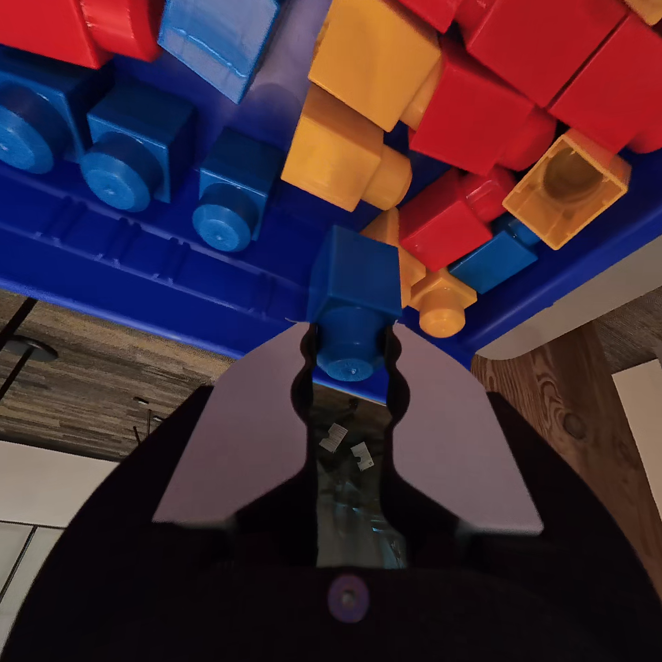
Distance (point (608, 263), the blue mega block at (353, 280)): 132 mm
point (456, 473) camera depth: 68 mm
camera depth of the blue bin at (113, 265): 173 mm
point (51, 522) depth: 3499 mm
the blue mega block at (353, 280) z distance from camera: 139 mm
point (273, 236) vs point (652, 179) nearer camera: point (652, 179)
